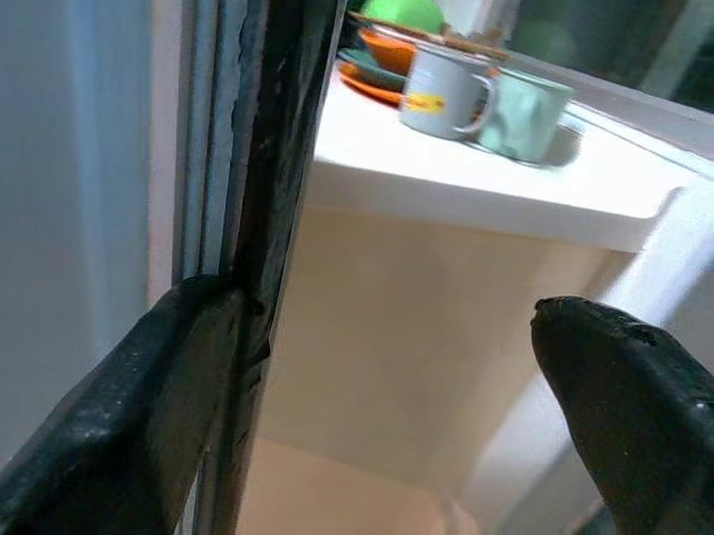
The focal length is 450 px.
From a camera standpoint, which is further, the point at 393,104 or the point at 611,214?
the point at 393,104

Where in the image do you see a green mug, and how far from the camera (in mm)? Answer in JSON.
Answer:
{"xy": [524, 115], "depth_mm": 435}

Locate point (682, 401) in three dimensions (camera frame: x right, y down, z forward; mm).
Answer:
(44, 19, 61)

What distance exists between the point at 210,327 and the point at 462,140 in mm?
423

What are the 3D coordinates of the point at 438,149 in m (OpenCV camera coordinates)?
(0.073, -0.103, 0.409)

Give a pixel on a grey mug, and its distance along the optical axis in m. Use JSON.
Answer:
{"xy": [445, 90], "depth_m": 0.440}

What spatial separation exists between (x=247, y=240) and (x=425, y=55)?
0.406m

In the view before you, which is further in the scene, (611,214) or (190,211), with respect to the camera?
(611,214)

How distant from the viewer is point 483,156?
0.424 m

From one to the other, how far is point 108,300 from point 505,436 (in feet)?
1.749

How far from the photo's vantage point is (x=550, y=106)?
428 mm

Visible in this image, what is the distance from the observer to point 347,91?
541 mm

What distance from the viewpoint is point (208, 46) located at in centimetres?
7.3

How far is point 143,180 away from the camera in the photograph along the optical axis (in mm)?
90

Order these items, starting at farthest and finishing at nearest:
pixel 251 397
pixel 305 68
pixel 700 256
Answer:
pixel 700 256 > pixel 251 397 > pixel 305 68

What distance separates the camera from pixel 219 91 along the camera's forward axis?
7.6 centimetres

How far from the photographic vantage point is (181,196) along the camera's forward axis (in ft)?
0.278

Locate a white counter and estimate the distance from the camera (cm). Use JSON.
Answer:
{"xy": [469, 180], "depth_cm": 35.6}

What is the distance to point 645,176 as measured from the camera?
1.301 ft

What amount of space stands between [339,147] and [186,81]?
274 mm
